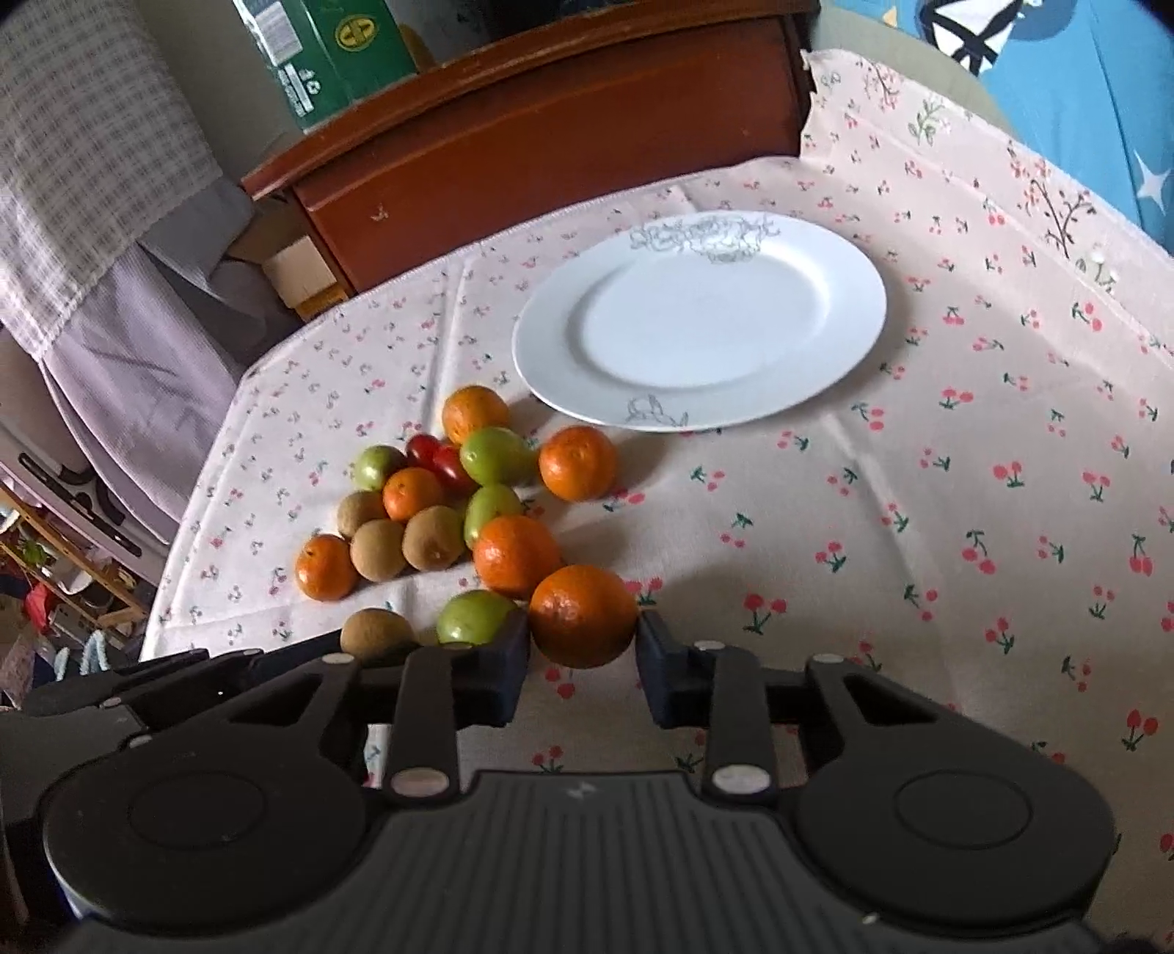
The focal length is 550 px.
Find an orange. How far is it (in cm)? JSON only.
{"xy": [584, 615], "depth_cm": 13.5}
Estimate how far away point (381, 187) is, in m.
0.386
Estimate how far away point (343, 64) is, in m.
0.289
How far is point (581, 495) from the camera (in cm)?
22.1
